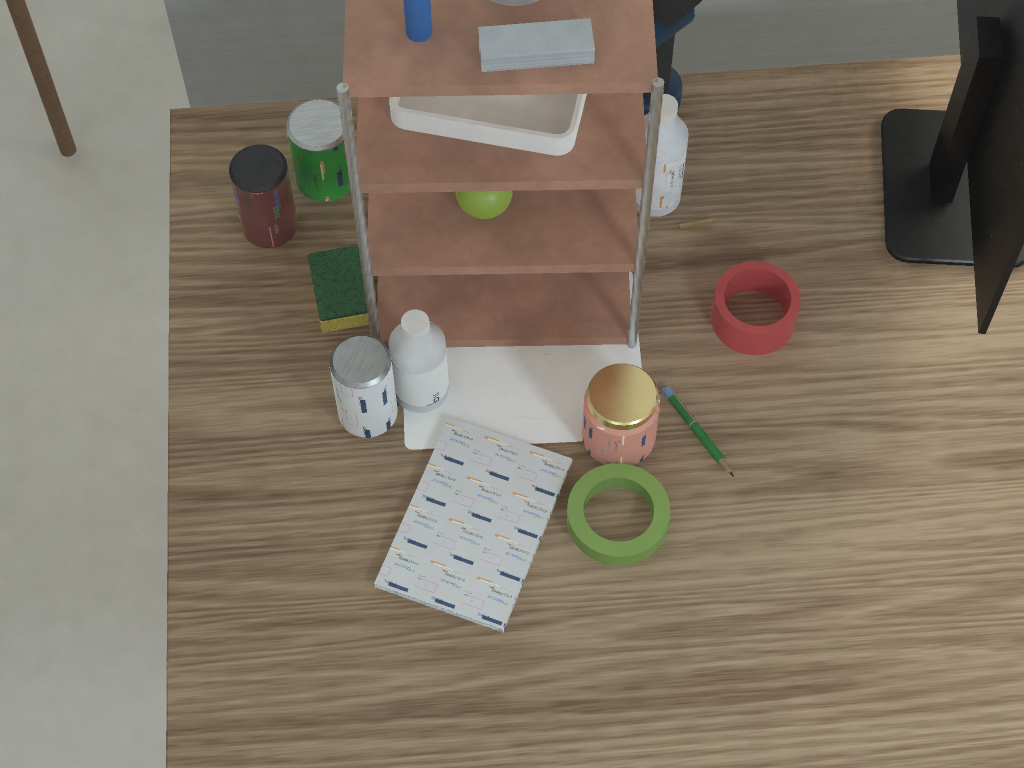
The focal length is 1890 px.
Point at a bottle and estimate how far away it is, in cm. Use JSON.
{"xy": [419, 363], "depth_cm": 202.3}
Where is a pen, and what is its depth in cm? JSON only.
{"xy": [696, 428], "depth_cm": 209.3}
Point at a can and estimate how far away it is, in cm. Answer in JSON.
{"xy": [263, 195], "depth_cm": 212.5}
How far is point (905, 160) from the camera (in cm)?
226.8
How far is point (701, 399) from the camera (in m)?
2.12
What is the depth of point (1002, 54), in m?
2.00
